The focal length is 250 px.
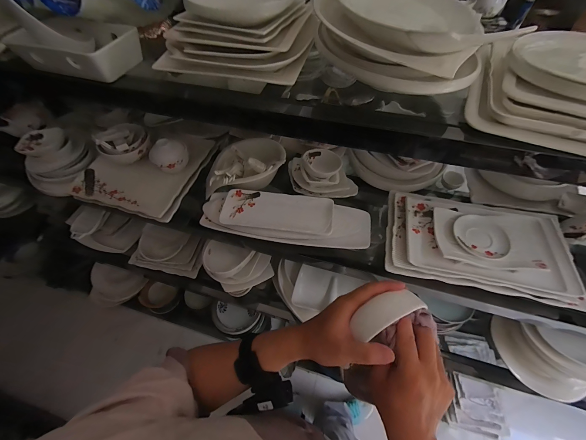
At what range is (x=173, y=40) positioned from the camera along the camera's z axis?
50.7 cm

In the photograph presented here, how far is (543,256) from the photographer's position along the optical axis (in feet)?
1.86

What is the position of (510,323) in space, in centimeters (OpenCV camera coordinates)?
(68.4, 32.5, 78.6)

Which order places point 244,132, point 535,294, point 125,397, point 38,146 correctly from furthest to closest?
point 244,132 → point 38,146 → point 535,294 → point 125,397

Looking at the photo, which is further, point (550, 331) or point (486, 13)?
point (486, 13)

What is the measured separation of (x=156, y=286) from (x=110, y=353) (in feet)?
2.39

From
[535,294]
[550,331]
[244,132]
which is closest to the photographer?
[535,294]

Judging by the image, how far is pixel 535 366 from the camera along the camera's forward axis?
0.75 metres

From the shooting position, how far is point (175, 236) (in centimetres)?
106.4

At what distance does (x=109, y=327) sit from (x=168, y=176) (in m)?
1.50

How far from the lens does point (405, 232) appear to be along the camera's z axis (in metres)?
0.64

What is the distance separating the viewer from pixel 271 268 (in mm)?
907

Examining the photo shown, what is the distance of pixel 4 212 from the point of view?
51.31 inches

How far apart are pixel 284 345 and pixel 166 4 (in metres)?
0.82

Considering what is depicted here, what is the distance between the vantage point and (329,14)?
0.38 meters

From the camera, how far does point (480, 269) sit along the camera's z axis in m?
0.57

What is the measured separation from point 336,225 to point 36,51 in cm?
73.9

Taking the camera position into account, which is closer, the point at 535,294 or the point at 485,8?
the point at 535,294

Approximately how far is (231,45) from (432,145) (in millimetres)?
1587

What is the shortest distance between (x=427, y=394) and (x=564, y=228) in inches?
27.73

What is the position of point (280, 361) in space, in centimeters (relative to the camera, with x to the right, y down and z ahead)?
(-1.8, 19.5, 34.5)

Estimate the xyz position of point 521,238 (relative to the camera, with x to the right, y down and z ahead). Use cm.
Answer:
(54.0, 4.5, 59.2)

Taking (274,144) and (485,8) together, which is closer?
(274,144)
